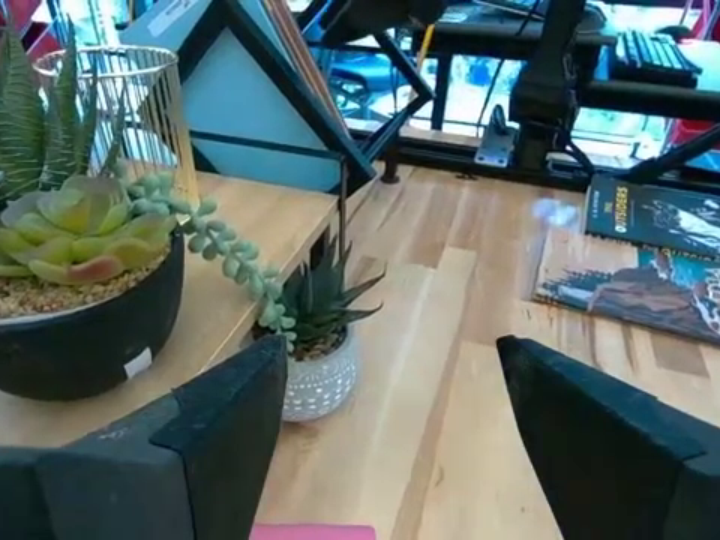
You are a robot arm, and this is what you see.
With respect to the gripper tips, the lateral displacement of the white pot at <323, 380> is 3.5 centimeters to the left.
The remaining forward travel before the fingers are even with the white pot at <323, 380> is 21.7 centimeters.
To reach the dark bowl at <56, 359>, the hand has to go left.
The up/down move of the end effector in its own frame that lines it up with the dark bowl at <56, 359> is 3.3 centimeters down.
